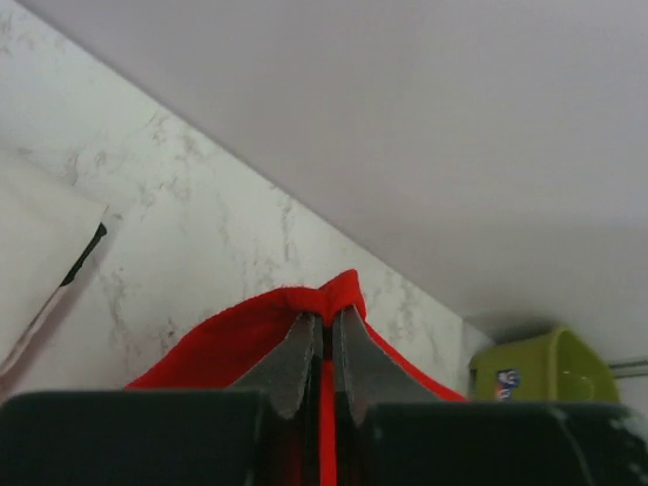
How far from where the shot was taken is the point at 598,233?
0.59 metres

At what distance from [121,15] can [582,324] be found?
82.4cm

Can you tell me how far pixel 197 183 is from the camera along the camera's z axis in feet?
1.98

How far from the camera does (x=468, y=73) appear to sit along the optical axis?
46.0 cm

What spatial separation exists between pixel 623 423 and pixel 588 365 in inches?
37.79

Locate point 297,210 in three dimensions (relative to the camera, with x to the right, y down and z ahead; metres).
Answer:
(-0.039, -0.048, 0.696)

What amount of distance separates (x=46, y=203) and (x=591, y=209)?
23.02 inches

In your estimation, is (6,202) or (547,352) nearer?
(6,202)

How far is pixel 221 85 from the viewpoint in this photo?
1.821ft

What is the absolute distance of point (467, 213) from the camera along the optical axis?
24.77 inches

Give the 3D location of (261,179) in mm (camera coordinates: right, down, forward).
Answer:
(-91, -92, 672)

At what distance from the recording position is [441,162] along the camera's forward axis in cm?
56.6

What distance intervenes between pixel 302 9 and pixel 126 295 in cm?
34.8

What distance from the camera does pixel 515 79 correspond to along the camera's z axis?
452 millimetres

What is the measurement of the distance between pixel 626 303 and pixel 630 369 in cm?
22.3

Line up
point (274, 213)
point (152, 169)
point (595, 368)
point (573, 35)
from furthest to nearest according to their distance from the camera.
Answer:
point (595, 368)
point (274, 213)
point (152, 169)
point (573, 35)

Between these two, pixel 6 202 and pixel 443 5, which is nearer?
pixel 6 202

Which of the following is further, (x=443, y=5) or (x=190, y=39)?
(x=190, y=39)

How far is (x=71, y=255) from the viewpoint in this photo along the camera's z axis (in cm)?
35.3

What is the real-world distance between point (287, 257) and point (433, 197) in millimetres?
219

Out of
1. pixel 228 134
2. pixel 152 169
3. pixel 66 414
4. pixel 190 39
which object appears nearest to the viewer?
pixel 66 414

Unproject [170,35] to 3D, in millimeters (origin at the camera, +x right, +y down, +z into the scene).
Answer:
(-170, -230, 516)

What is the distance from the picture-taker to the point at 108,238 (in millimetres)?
510
